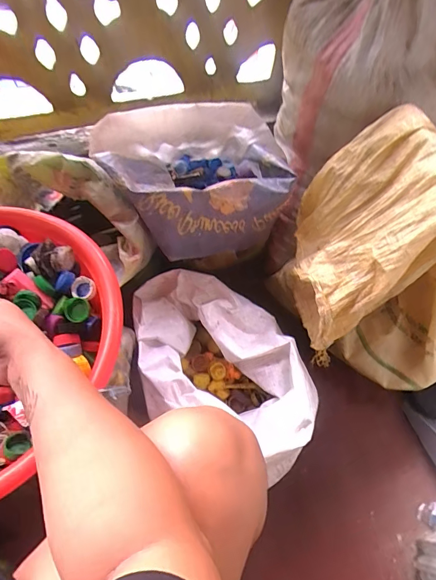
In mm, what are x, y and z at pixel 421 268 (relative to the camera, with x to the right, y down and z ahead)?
(279, -29, 511)

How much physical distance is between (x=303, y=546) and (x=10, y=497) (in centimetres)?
50.7

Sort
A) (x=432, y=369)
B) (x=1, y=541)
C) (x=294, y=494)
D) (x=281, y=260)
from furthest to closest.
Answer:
(x=281, y=260) > (x=294, y=494) > (x=432, y=369) > (x=1, y=541)

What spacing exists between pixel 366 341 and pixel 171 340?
34.7cm

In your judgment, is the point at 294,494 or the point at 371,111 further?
the point at 294,494

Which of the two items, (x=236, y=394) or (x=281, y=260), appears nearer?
(x=236, y=394)

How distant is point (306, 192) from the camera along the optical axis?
651 mm

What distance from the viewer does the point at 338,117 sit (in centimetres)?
62.7

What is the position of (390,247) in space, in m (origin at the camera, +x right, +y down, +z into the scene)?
(0.228, -0.056, 0.493)

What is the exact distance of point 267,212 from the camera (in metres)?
0.626

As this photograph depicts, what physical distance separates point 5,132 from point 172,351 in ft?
2.099

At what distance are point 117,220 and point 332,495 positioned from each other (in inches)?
25.21

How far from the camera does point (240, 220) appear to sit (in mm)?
620

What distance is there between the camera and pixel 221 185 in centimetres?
59.8

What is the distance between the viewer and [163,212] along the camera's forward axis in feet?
1.984

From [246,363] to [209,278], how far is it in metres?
0.174

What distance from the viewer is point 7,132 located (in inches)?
33.20

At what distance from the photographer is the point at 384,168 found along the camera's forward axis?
540 mm

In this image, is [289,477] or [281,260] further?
[281,260]

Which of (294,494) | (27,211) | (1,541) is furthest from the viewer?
(294,494)

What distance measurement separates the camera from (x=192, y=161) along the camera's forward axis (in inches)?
34.36

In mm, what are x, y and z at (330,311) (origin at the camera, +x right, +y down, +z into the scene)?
(161, 32, 535)

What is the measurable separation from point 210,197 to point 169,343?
26.0cm
